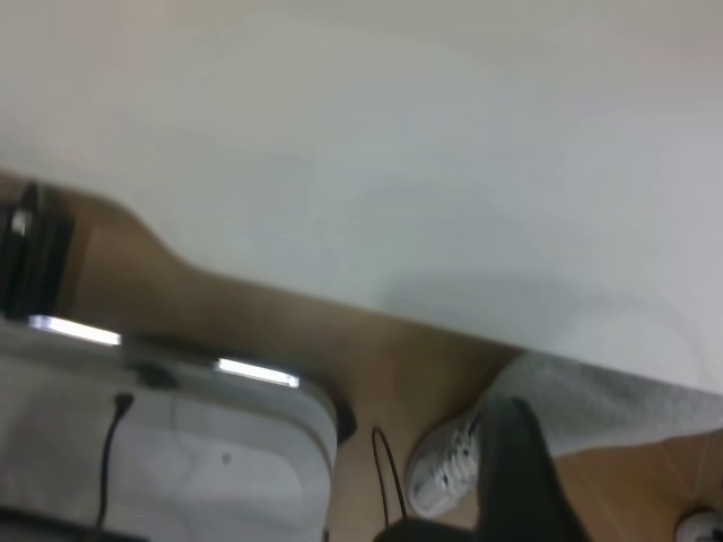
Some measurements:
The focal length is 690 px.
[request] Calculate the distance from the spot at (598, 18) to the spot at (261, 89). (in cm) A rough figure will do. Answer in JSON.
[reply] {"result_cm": 18}
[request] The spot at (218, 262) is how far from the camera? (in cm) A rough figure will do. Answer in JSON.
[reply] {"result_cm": 37}
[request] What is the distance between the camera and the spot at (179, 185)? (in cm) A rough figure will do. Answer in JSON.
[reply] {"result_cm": 37}
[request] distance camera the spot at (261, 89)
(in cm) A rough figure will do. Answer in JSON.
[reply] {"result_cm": 37}
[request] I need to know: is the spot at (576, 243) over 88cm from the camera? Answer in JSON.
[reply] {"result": false}
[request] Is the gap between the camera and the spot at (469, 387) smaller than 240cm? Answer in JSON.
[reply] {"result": true}
